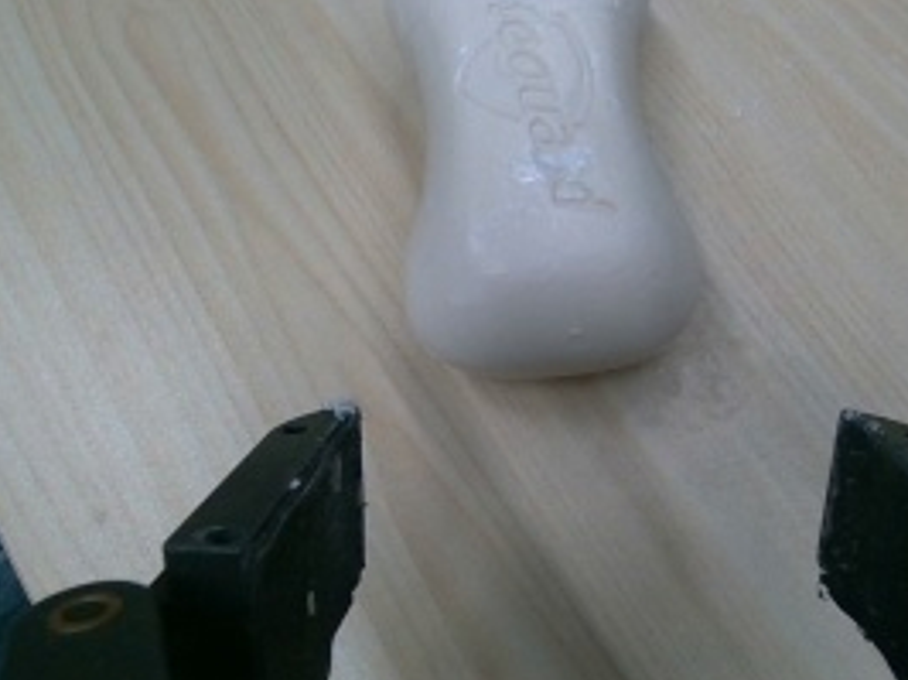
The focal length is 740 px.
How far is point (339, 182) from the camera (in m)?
0.15
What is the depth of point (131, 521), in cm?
13.7
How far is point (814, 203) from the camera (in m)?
0.15
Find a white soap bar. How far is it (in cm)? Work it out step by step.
Location: (554, 271)
Edge pixels: (425, 186), (660, 172)
Size in pixels = √((660 − 425)² + (186 − 172)²) = 235 px
Physical size ≈ 4.0 cm
Distance from the camera = focal length × physical size ÷ size in pixels = 740 × 4.0 ÷ 235 = 12.6 cm
